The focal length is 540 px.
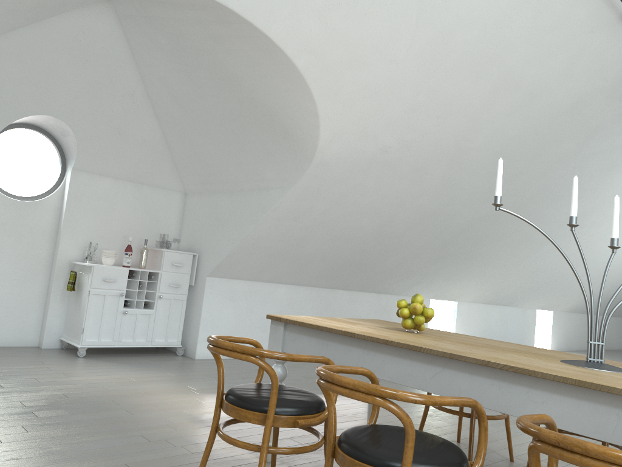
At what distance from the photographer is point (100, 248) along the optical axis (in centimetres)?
591

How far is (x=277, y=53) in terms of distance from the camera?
152 inches

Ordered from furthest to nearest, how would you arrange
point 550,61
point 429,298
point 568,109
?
point 429,298, point 568,109, point 550,61

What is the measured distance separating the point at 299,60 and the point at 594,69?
3.09m

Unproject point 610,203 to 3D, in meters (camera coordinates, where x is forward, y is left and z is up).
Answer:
(8.10, -4.50, 0.21)

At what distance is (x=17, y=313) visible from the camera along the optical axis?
5468mm

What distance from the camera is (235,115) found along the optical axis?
497 centimetres

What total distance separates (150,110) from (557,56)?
3950 mm

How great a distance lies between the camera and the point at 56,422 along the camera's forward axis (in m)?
3.23

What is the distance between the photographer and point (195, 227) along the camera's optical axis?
6.35 meters

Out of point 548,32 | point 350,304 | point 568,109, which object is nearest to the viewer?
point 548,32

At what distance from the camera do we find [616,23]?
4.73 m

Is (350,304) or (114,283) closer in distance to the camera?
(114,283)

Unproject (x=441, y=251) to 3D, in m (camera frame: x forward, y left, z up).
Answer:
(7.53, -1.82, -0.48)

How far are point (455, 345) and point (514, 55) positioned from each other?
3113mm

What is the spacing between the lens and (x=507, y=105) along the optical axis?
520cm

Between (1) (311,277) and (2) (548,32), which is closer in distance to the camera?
(2) (548,32)

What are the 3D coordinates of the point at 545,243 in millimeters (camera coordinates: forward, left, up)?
(8596, -3738, -418)

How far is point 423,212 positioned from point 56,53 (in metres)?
4.20

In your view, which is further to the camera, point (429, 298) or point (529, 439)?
point (429, 298)

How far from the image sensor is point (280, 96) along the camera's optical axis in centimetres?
444

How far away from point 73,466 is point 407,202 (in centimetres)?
437

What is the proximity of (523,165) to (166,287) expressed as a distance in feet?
14.1
